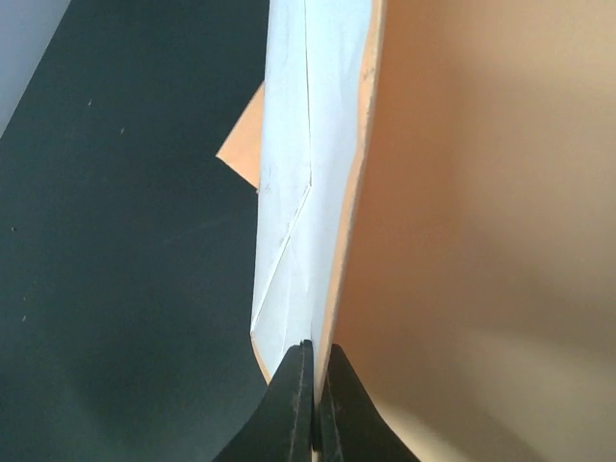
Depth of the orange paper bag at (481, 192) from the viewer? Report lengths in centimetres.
15.3cm
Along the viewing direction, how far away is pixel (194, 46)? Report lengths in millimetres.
322mm
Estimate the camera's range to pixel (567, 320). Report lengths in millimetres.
134mm
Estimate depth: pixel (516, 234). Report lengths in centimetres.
14.7cm
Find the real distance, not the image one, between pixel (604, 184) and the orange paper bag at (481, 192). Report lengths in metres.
0.041m
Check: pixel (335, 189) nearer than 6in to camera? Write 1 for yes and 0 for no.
1
